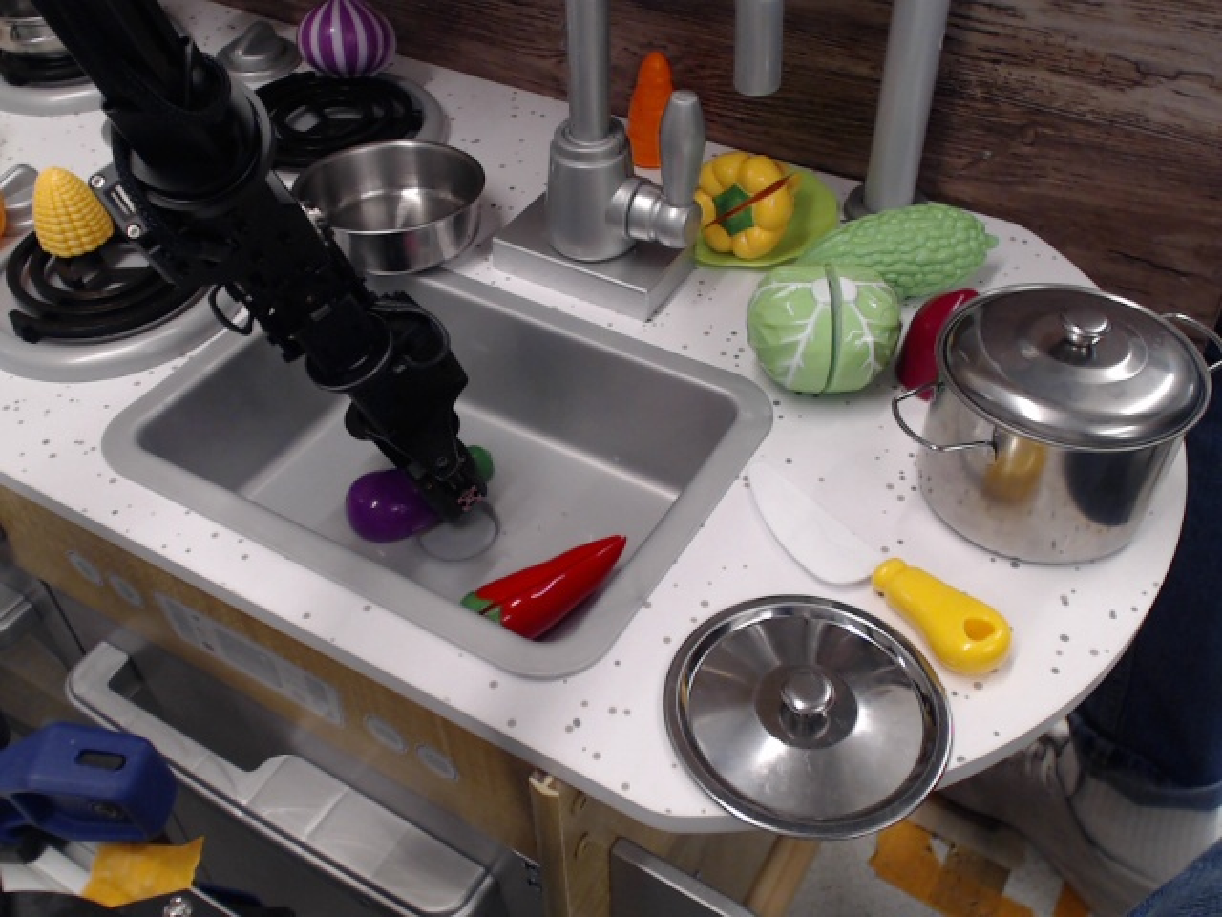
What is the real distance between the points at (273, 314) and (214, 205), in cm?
11.6
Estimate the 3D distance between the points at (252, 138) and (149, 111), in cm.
3.8
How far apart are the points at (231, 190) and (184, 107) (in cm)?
3.6
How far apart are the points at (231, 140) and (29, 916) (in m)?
0.223
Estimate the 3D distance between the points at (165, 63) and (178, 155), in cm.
3.8
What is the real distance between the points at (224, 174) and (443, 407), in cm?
17.9
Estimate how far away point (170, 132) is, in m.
0.338
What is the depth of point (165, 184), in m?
0.363
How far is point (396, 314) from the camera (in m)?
0.501
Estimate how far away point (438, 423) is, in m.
0.516
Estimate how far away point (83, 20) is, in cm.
29.3
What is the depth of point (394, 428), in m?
0.513
